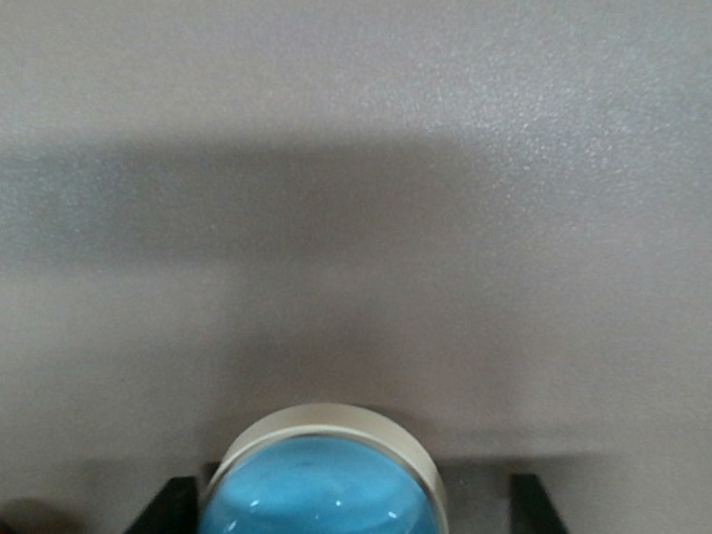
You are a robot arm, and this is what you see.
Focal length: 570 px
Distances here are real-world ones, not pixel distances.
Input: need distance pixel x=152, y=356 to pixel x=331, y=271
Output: approx 2.0 inches
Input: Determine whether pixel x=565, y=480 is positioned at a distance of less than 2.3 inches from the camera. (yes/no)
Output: No
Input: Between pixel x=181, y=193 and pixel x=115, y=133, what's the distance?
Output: Somewhere around 0.8 inches.
